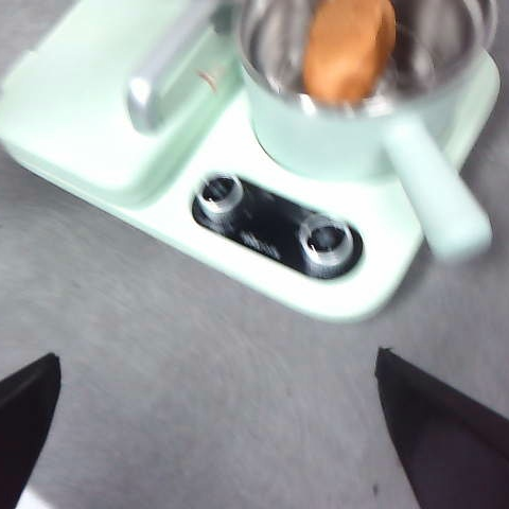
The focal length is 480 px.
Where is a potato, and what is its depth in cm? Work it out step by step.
Location: (349, 45)
Endpoints: (304, 53), (390, 53)
Size in the image = 390 − 304 = 86 px
Real size ≈ 5.6 cm
Depth = focal length × real size ÷ size in the image = 480 × 5.6 ÷ 86 = 31.3 cm
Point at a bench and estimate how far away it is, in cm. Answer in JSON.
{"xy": [188, 350], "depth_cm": 37.5}
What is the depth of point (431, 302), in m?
0.358
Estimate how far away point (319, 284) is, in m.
0.323
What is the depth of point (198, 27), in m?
0.347
